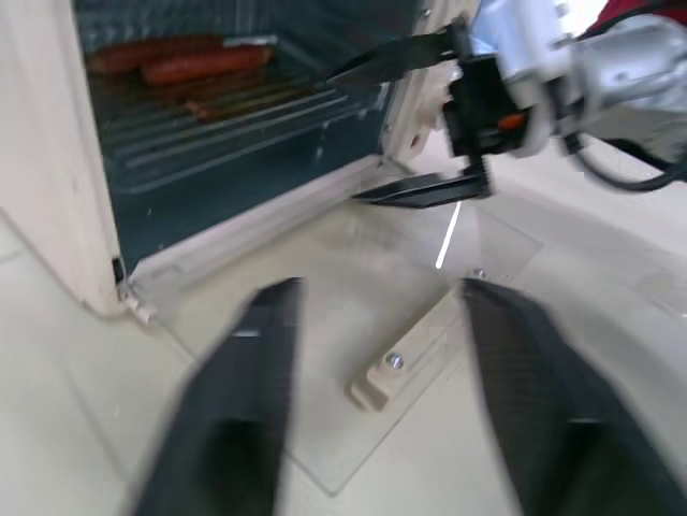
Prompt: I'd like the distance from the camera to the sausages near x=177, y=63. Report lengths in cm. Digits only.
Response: 32.1

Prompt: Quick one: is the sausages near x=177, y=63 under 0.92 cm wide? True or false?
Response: false

